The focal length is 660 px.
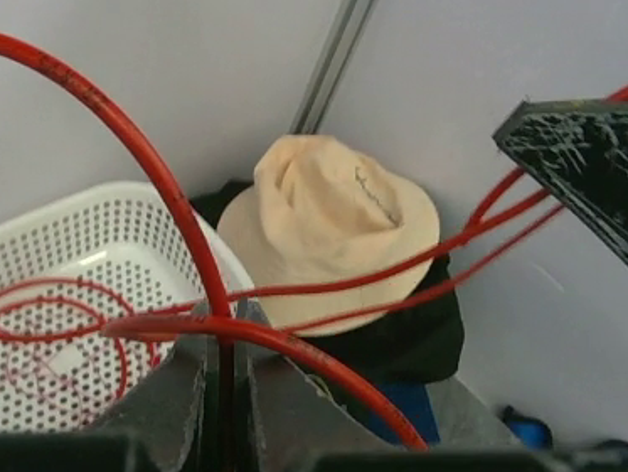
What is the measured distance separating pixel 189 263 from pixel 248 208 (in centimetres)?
11.2

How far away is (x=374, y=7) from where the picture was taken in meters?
0.796

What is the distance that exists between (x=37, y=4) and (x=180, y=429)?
0.502 meters

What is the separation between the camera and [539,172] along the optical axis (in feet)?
0.578

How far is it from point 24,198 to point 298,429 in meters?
0.619

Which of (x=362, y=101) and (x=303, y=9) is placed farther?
(x=362, y=101)

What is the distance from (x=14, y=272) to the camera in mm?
649

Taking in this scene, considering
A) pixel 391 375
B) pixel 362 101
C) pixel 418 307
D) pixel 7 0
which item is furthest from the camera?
pixel 362 101

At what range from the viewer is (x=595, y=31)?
65.5 cm

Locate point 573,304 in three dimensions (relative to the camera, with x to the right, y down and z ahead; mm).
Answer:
(283, 75, 761)

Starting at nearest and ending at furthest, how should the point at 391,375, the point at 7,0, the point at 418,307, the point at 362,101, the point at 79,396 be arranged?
the point at 7,0 → the point at 79,396 → the point at 391,375 → the point at 418,307 → the point at 362,101

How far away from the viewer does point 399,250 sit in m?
0.743

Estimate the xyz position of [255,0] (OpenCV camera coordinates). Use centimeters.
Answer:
(-6.2, -24.4, 67.9)

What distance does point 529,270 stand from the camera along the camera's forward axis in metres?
0.782

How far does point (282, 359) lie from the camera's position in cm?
10.5

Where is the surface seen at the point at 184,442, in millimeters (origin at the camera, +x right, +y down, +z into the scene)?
(-14, 23, 72)

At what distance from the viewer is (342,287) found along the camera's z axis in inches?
27.03

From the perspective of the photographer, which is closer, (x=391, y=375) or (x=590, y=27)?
(x=590, y=27)

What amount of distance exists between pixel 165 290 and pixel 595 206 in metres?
0.587

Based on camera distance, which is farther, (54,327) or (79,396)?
(54,327)

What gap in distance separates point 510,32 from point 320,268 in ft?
1.028

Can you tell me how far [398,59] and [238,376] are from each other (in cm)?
74.6

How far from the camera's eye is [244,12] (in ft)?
2.231
